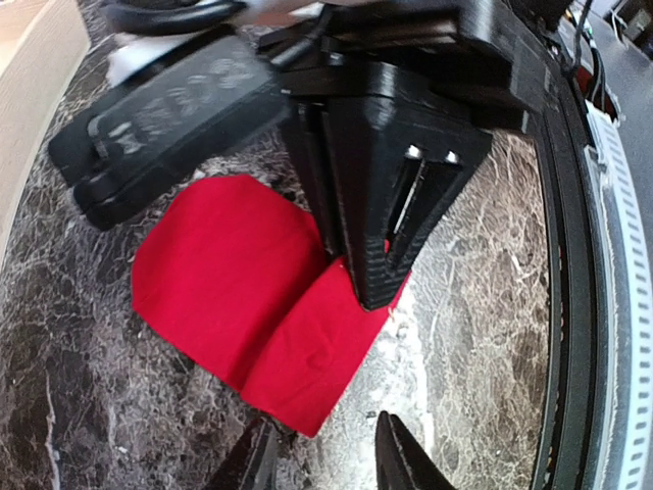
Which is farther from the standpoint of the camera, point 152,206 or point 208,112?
point 152,206

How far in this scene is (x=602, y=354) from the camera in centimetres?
16.2

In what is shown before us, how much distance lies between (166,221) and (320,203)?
7.0 centimetres

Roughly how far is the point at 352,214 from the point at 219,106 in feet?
0.183

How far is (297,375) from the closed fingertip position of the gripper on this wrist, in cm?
2.6

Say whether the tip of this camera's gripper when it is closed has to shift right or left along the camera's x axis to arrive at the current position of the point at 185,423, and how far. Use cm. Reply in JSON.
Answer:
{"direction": "left", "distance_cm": 5.6}

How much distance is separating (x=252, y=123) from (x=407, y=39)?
4.4 centimetres

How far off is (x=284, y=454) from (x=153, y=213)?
120 millimetres

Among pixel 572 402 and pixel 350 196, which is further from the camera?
pixel 572 402

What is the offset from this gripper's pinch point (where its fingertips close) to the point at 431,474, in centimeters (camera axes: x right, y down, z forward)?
(2.1, -0.6, -3.3)

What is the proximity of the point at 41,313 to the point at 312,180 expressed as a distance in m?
0.137

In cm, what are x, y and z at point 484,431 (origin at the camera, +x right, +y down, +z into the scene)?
(8.0, 8.9, 13.9)

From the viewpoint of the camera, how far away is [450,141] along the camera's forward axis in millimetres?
103

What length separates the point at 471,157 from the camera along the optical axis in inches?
4.52

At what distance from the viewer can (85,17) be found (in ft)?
0.629

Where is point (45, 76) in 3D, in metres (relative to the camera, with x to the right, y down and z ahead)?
(-0.155, -0.097, 0.140)

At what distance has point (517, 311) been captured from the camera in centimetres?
16.3

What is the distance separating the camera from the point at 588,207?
0.655 ft

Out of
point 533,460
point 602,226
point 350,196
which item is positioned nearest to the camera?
point 350,196

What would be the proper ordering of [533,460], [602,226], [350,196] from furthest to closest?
[602,226], [533,460], [350,196]

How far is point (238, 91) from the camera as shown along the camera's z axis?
6.5 centimetres

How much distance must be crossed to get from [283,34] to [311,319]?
0.309 ft

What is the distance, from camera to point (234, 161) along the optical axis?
0.166 metres

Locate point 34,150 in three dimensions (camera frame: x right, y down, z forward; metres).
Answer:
(-0.159, -0.054, 0.146)

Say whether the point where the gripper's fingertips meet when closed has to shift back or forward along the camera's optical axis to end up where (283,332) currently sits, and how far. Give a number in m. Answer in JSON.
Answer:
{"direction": "forward", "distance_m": 0.026}

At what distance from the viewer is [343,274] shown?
127mm
